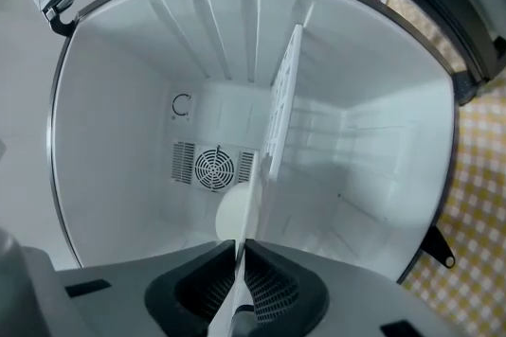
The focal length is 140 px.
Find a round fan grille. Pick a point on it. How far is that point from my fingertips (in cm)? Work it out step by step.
Where the fingertips would meet: at (229, 239), depth: about 10.7 cm
Round fan grille: at (214, 168), depth: about 28.4 cm
Forward = object depth - fingertip depth = 28.4 - 10.7 = 17.7 cm
Right of the fingertips: about -4.1 cm
Down from the fingertips: about -5.9 cm
Total distance = sqrt(forward^2 + right^2 + down^2) = sqrt(17.7^2 + (-4.1)^2 + (-5.9)^2) = 19.1 cm
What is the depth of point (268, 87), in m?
0.240
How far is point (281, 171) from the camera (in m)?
0.283
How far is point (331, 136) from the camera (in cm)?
25.7
